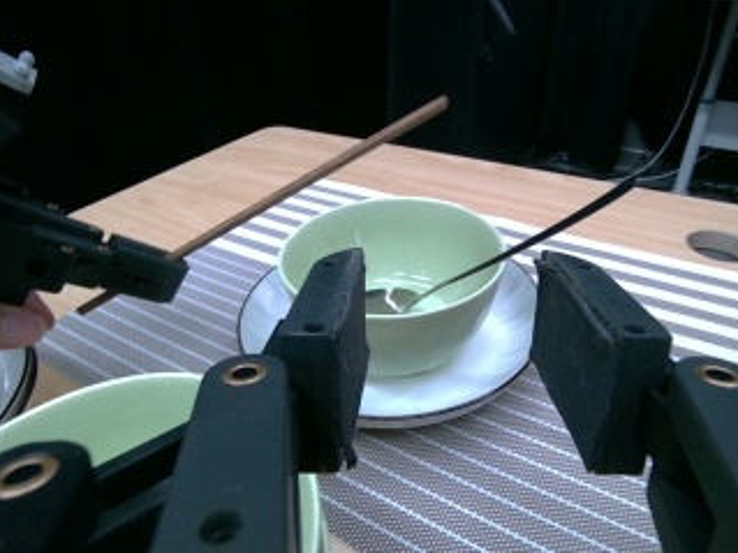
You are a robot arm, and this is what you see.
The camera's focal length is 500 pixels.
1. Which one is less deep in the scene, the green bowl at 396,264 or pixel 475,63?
The green bowl at 396,264
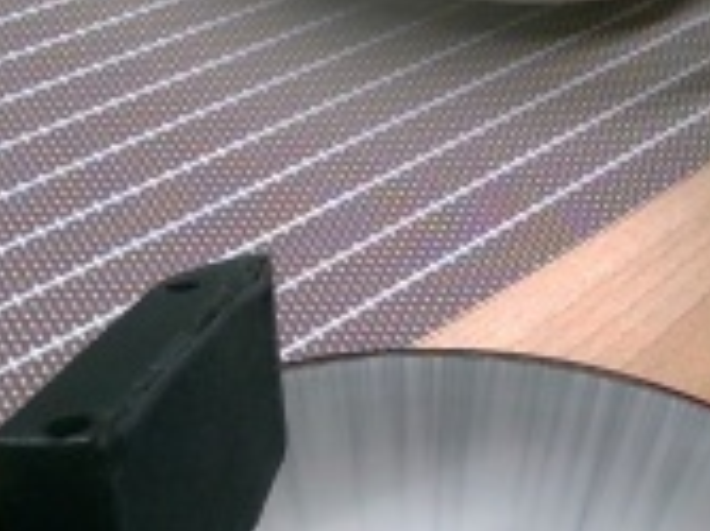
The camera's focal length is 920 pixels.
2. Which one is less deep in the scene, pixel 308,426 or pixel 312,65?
Pixel 308,426
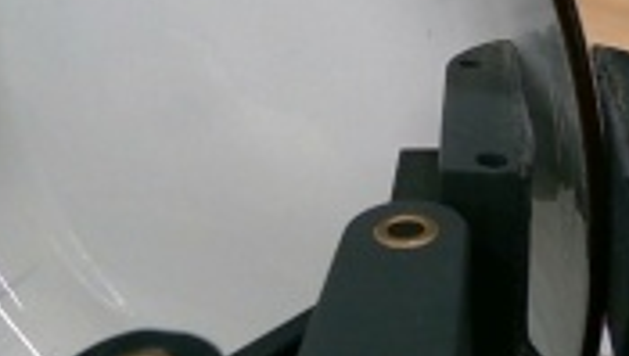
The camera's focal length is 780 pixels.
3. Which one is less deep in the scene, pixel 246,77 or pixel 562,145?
Pixel 562,145
